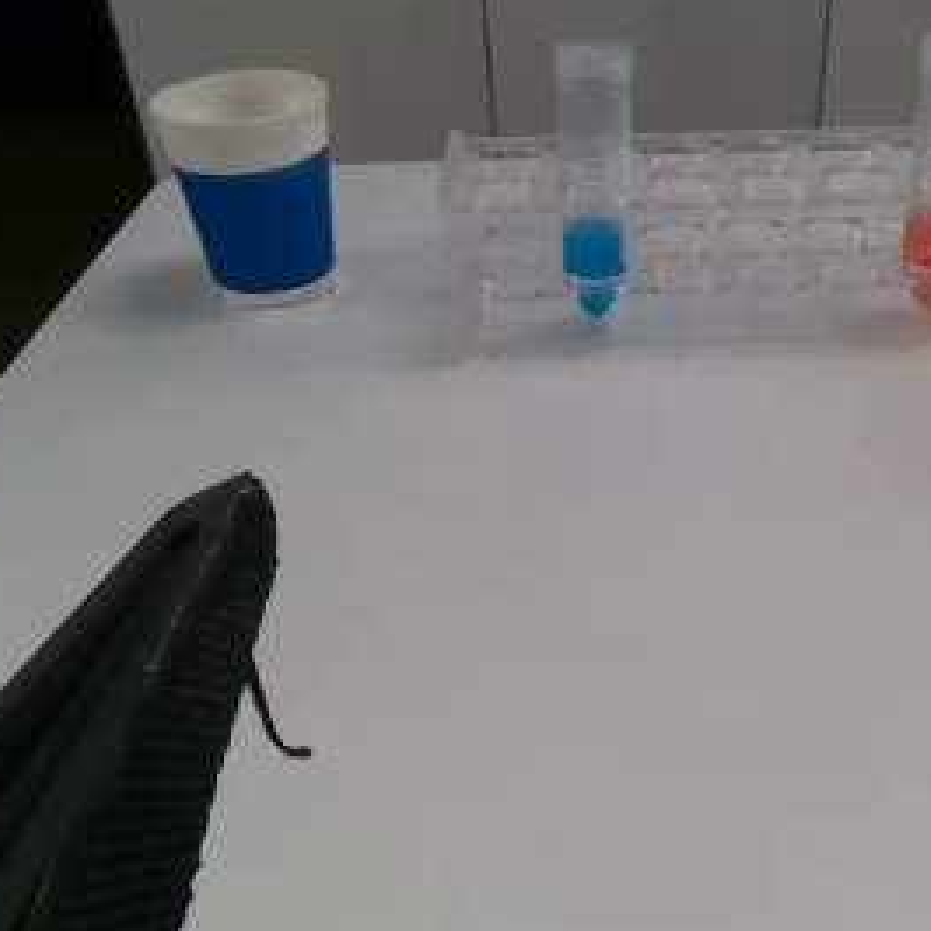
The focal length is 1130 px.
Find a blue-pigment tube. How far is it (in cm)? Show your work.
Pixel: (593, 61)
Edge pixels: (595, 43), (595, 316)
Apparent span = 316 − 43 = 273 px
True span ≈ 10.9 cm
Distance = focal length × true span / apparent span = 1130 × 10.9 / 273 = 45.1 cm
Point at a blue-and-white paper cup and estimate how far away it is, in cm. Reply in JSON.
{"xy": [243, 127], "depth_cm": 47.7}
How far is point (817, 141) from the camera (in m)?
0.50
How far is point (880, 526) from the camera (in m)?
0.40
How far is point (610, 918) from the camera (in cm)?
28.1
